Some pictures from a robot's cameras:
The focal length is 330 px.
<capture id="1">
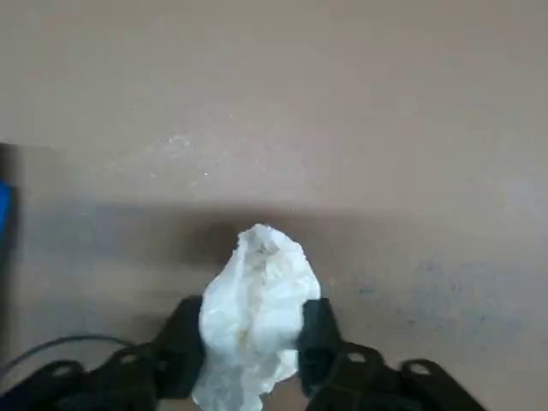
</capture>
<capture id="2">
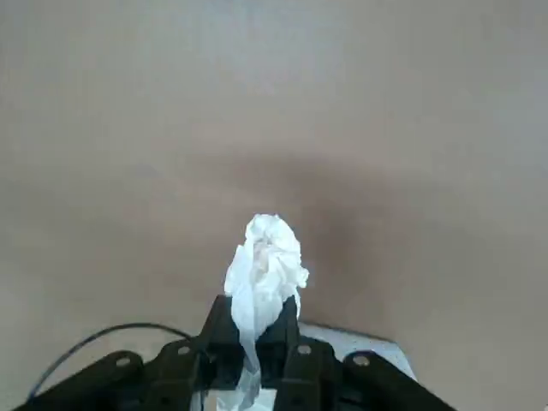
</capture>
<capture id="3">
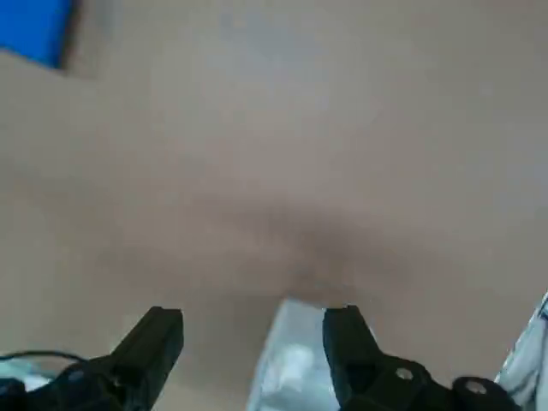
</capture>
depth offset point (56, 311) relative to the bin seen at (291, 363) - 11.8cm
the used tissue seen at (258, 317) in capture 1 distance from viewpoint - 12.3cm
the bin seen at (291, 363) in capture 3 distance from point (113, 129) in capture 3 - 39.4cm
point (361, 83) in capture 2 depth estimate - 30.6cm
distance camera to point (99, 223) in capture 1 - 16.9cm
